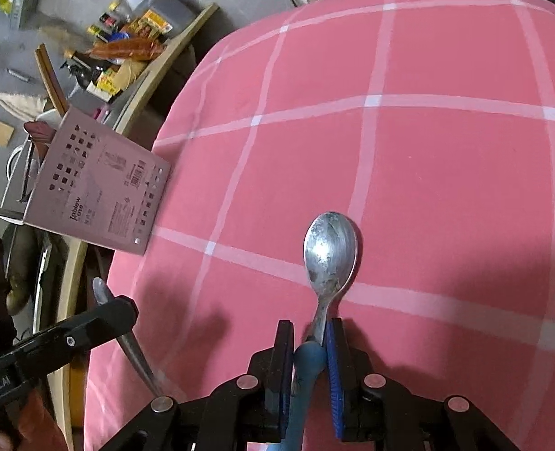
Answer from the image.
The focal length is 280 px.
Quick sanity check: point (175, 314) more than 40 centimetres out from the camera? No
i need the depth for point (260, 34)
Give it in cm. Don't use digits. Twenty-five centimetres
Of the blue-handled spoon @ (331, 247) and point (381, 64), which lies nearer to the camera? The blue-handled spoon @ (331, 247)
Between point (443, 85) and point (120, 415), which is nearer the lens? Point (443, 85)
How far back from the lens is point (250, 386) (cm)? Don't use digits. Seven centimetres
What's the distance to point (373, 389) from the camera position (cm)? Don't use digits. Seven centimetres
